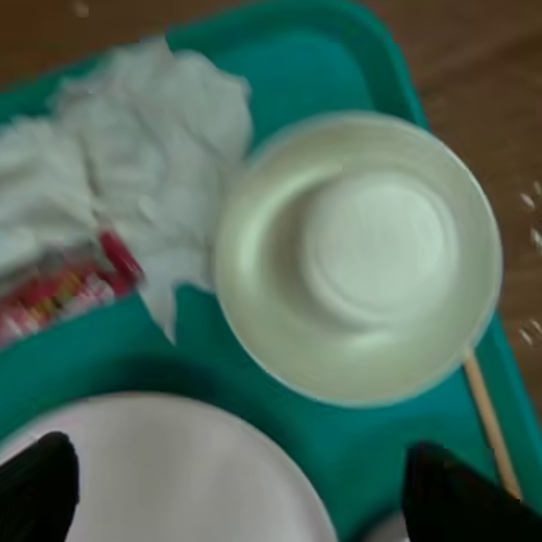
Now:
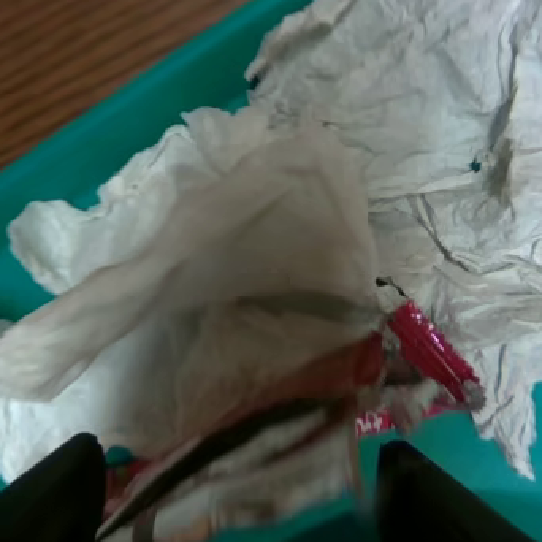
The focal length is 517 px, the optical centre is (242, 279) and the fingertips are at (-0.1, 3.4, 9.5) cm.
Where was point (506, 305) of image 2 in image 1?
[164, 240]
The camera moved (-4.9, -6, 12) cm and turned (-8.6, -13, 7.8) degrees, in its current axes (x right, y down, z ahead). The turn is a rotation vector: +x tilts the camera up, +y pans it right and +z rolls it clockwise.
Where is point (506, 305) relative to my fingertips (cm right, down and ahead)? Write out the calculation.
Same point in image 1: (164, 240)
Lens distortion: small
With the camera's turn undone = (164, 240) rotated by (8.6, 13, -7.8) degrees = (271, 164)
Shift in x = 271 - 506 = -235 px
Pixels from centre = 271 - 242 = 29 px
Depth = (focal length * move right - pixels from centre * move ahead) / shift = (517 * (-4.9) - 29 * 12) / (-235) = (-2533.3 - 348) / (-235) = -2881.3 / (-235) = 12.3 cm
Right of the camera = (x - centre x) * depth / focal length = (506 - 242) * 12.3 / 517 = 6.3 cm
Down from the camera = (y - centre y) * depth / focal length = (305 - 279) * 12.3 / 517 = 0.6 cm
From the fingertips = (right, down, depth) - fingertips = (6.3, 0.6, 12.3) - (-0.1, 3.4, 9.5) = (6.4, -2.8, 2.8) cm
Would closing now pinch that exact spot? no
